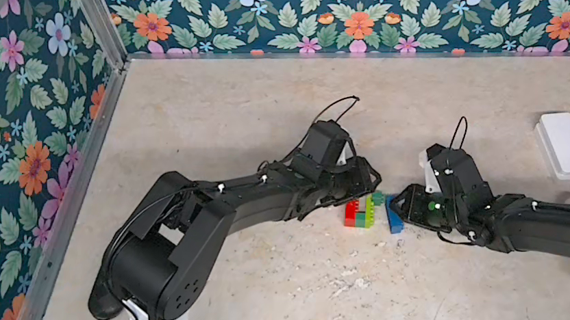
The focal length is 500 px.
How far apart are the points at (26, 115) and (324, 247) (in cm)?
60.3
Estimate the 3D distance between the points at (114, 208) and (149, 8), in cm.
45.8
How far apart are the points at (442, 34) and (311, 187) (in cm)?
64.2
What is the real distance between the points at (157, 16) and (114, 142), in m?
0.308
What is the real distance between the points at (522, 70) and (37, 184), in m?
1.078
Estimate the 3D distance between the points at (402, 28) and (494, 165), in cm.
38.9
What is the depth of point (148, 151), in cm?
105.8
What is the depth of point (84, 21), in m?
1.124
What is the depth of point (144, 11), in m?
1.164
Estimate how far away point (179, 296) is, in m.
0.496
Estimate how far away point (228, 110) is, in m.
1.121
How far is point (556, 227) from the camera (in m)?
0.583
